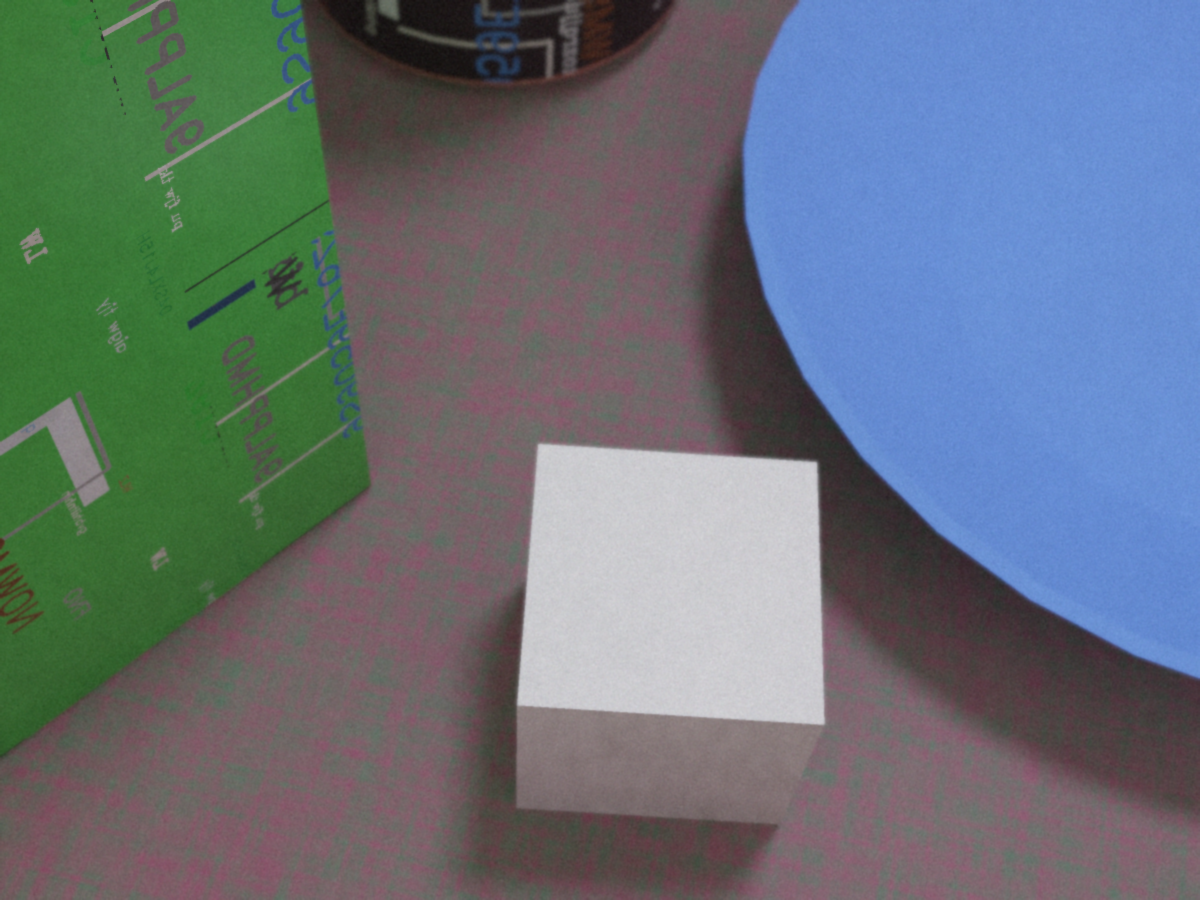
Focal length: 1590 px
camera distance difference point [1035, 258] vs the cube at [670, 635] ... 8 centimetres
range to point [209, 570] ... 23 centimetres
shallower of point [507, 654] and point [609, 704] ... Point [609, 704]
point [824, 606] range from camera ... 24 centimetres
point [436, 193] distance to camera ... 28 centimetres
